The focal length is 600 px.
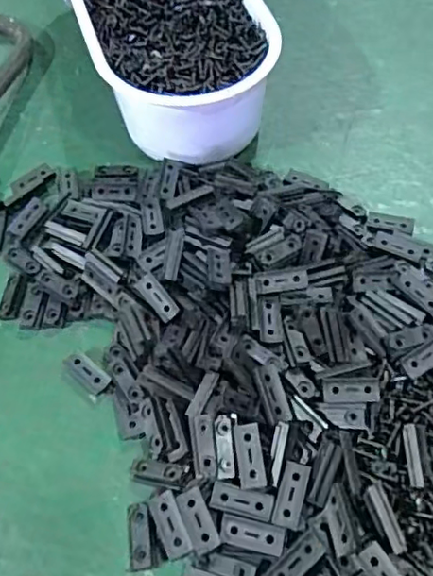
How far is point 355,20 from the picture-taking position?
591mm

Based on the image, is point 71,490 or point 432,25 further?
point 432,25

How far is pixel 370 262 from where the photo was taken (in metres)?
0.41

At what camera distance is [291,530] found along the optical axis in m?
0.33

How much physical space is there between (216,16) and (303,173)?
15.1 cm

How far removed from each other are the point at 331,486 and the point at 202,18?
37.9 cm

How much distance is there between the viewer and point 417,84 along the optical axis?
21.03 inches

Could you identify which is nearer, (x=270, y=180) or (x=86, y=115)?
(x=270, y=180)

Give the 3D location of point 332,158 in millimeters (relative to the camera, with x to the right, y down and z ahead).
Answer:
(98, -110, 501)

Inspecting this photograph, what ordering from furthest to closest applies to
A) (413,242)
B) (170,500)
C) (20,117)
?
(20,117) > (413,242) > (170,500)

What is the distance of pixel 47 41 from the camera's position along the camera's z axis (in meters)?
0.60

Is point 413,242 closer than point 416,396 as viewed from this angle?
No

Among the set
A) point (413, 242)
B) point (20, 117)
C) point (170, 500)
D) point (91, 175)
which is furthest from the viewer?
point (20, 117)

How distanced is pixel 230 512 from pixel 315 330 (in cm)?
12.1

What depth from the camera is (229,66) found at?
46.1 cm

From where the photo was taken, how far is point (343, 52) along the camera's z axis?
22.28 inches

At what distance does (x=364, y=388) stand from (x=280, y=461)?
0.227ft

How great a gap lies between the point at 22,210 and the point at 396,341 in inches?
11.78

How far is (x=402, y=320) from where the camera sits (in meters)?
0.39

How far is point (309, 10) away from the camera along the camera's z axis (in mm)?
604

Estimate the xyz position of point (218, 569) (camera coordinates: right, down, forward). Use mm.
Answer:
(2, 151, 332)

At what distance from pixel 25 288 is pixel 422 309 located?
27.6 cm

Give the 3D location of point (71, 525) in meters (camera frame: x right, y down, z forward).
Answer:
(-0.084, 0.138, 0.364)
